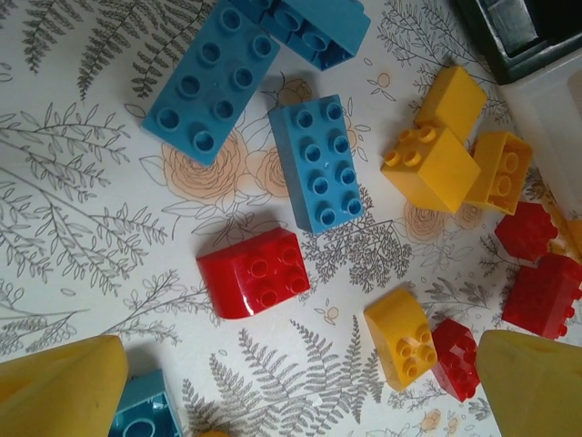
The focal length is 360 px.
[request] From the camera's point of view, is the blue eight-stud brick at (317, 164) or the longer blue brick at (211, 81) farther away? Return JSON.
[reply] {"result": "blue eight-stud brick"}
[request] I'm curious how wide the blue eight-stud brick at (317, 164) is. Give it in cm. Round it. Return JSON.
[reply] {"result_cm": 4}
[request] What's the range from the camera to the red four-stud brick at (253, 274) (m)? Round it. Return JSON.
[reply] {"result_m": 0.16}
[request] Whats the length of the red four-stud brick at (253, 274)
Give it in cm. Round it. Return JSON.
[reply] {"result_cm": 5}
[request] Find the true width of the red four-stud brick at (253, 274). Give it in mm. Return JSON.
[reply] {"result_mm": 34}
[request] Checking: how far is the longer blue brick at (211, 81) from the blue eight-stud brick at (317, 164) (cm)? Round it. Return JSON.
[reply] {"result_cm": 6}
